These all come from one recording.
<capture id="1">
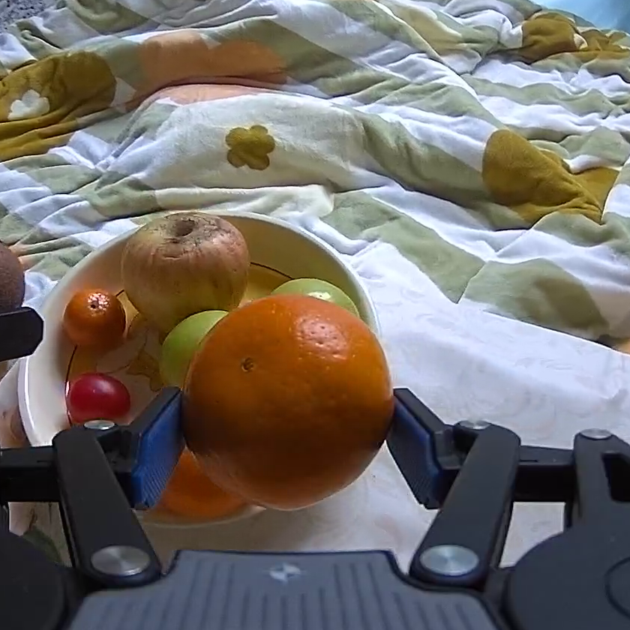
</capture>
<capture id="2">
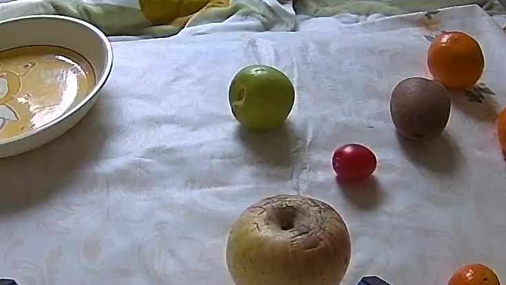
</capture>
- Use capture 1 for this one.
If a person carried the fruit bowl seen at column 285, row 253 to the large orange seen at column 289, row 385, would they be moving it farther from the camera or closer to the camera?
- Closer
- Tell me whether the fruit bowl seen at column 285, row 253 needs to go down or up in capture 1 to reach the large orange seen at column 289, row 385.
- Down
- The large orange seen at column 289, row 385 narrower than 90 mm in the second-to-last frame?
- Yes
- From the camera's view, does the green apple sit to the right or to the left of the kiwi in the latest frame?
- Left
